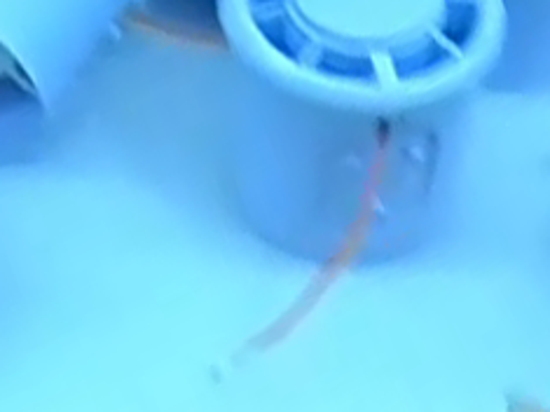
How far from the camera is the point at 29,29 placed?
34.4 cm

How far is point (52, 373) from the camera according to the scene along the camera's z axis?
317 millimetres

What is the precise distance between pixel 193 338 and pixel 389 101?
0.066 metres

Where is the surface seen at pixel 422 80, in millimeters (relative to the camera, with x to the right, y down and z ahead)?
(29, -25, 304)

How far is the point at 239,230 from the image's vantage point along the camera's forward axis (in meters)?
0.334

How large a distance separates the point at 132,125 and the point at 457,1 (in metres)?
0.083

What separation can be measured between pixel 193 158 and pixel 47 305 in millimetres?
47

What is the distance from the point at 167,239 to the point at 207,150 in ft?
0.079

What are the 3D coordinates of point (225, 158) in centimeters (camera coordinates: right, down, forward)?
(-1.1, -1.1, 34.3)

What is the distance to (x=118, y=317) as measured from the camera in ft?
1.062

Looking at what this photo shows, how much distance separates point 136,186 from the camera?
34.2 cm

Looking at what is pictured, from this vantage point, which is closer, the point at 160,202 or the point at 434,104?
the point at 434,104

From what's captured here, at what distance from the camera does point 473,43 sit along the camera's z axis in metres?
0.307

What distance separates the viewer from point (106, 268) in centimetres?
33.1

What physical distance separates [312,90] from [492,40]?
0.039 m

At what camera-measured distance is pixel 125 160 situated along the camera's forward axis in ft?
1.134

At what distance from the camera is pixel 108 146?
349 mm

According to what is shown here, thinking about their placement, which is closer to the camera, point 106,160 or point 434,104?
point 434,104

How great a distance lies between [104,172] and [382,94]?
0.078 meters

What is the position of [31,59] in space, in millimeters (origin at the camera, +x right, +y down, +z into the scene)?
(-54, -33, 344)
